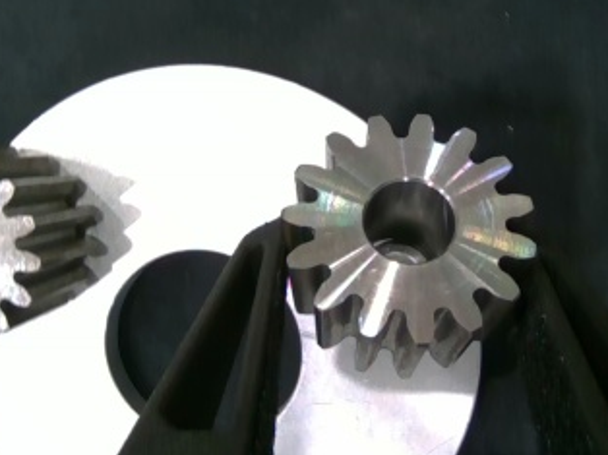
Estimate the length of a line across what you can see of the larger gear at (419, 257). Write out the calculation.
Actual span ≈ 4.0 cm
Endpoints: (322, 166), (490, 324)
Apparent span = sqrt((490 - 322)^2 + (324 - 166)^2) = 231 px
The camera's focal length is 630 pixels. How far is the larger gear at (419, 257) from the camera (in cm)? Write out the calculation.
Depth = focal length * actual span / apparent span = 630 * 4.0 / 231 = 10.9 cm
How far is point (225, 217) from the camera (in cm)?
14.9
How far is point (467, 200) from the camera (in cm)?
10.6
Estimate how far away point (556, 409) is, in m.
0.093
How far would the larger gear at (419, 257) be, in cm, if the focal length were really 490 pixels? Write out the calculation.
Depth = focal length * actual span / apparent span = 490 * 4.0 / 231 = 8.5 cm
